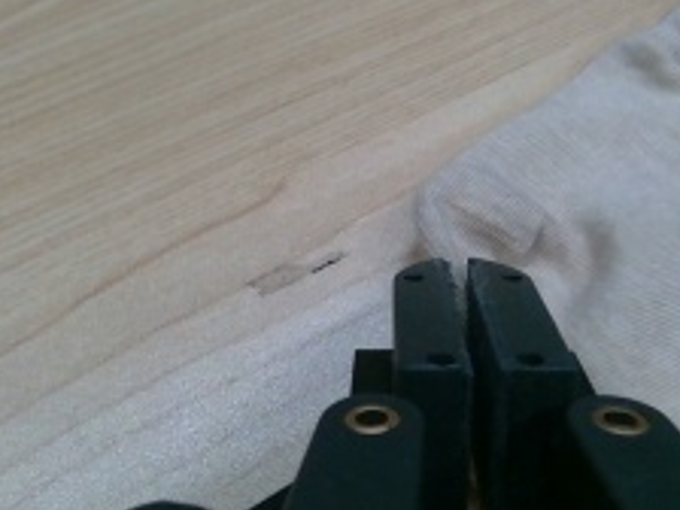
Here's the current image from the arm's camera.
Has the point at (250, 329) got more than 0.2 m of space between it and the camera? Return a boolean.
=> false
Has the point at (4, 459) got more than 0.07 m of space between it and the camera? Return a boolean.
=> true
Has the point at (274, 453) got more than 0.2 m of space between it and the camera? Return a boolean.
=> false
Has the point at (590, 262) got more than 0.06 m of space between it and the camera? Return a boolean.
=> true
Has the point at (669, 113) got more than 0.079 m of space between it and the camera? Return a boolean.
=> true
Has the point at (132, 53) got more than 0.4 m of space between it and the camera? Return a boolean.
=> false
